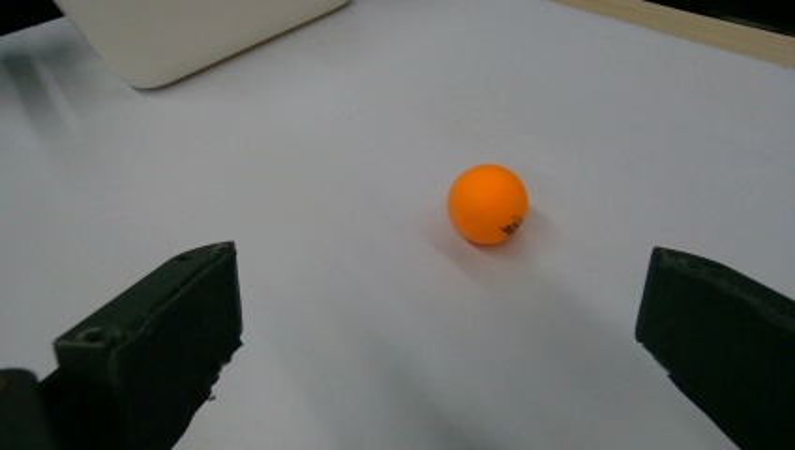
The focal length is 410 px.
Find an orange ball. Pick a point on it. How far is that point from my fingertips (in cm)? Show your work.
Where the fingertips would meet: pixel (429, 248), depth ≈ 11.2 cm
Orange ball: pixel (488, 205), depth ≈ 19.5 cm
Forward = object depth - fingertip depth = 19.5 - 11.2 = 8.3 cm
Right of the fingertips ≈ 3.5 cm
Down from the fingertips ≈ -1.6 cm
Distance = √(forward² + right² + down²) = √(8.3² + 3.5² + (-1.6)²) = 9.1 cm
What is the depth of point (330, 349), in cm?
18.8
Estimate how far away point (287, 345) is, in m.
0.191
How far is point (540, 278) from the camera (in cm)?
20.1
